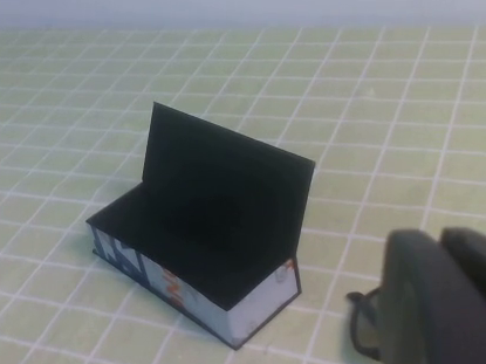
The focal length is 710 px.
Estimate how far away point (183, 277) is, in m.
0.500
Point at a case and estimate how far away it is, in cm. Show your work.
Pixel: (205, 222)
Edge pixels: (168, 301), (259, 142)
Size in the image = √((259 − 168)² + (301 − 142)²) = 183 px
Actual size ≈ 13.8 cm
Depth = focal length × actual size / size in the image = 710 × 13.8 / 183 = 53.5 cm
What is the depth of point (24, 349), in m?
0.540
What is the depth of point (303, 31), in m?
0.893
